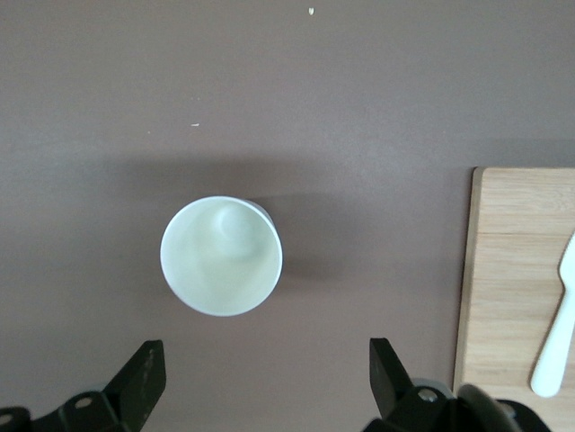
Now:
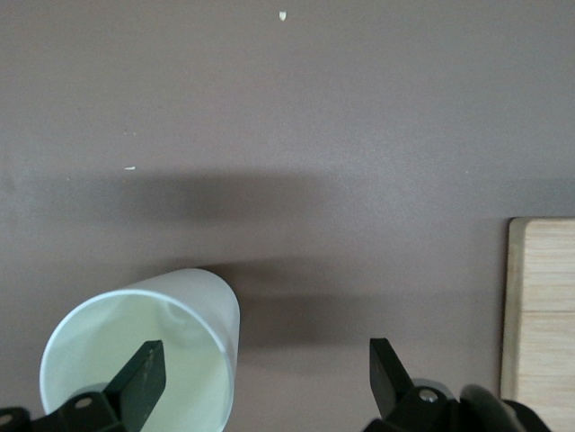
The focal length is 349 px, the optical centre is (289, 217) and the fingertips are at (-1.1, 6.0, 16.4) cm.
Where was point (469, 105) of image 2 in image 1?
[448, 82]
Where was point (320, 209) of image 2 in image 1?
[335, 158]
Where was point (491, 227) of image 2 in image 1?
[460, 173]
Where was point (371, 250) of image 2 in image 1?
[371, 189]
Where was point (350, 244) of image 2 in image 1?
[356, 184]
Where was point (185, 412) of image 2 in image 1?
[242, 290]
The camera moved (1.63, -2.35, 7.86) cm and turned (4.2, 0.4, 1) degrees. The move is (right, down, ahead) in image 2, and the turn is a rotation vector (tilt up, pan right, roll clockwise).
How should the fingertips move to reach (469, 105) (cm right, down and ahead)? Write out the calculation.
Match in image 1: (448, 82)
Lens distortion: small
Corrected for the turn = (448, 82) rotated by (-4.2, -0.4, -1) degrees = (439, 108)
Parallax in x = 439 - 469 = -30 px
Pixels from centre = 439 - 289 = 150 px
Depth = (focal length * move right - pixels from centre * move ahead) / parallax = (349 * 1.63 - 150 * 7.86) / (-30) = (568.87 - 1179) / (-30) = -610.13 / (-30) = 20.3 cm
Right of the camera = (x - centre x) * depth / focal length = (469 - 289) * 20.3 / 349 = 10.5 cm
Down from the camera = (y - centre y) * depth / focal length = (105 - 217) * 20.3 / 349 = -6.5 cm
Offset = (right, down, depth) - fingertips = (10.5, -6.5, 20.3) - (-1.1, 6.0, 16.4) = (11.6, -12.5, 3.9) cm
Is that point where the fingertips would close? no
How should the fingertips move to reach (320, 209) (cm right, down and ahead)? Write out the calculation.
Match in image 1: (335, 158)
Lens distortion: small
Corrected for the turn = (335, 158) rotated by (-4.2, -0.4, -1) degrees = (331, 183)
Parallax in y = 183 - 209 = -26 px
Pixels from centre = 183 - 217 = -34 px
Depth = (focal length * move down - pixels from centre * move ahead) / parallax = (349 * (-2.35) - (-34) * 7.86) / (-26) = (-820.15 - (-267.24)) / (-26) = -552.91 / (-26) = 21.3 cm
Right of the camera = (x - centre x) * depth / focal length = (320 - 289) * 21.3 / 349 = 1.9 cm
Down from the camera = (y - centre y) * depth / focal length = (209 - 217) * 21.3 / 349 = -0.5 cm
Offset = (right, down, depth) - fingertips = (1.9, -0.5, 21.3) - (-1.1, 6.0, 16.4) = (3.0, -6.5, 4.9) cm
Is that point where the fingertips would close? no
